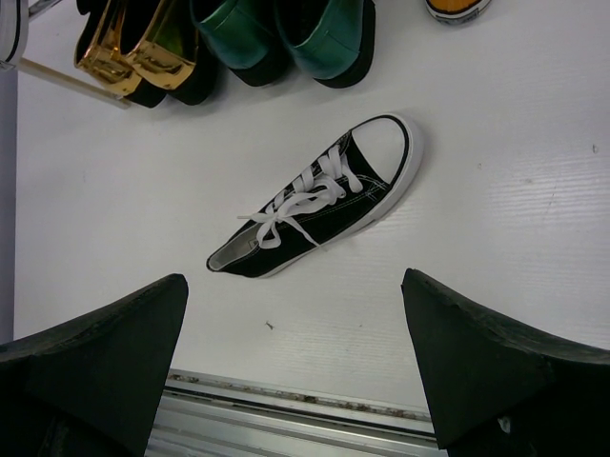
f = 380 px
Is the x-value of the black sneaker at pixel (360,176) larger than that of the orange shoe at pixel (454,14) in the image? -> no
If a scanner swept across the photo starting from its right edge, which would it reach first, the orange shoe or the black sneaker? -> the orange shoe
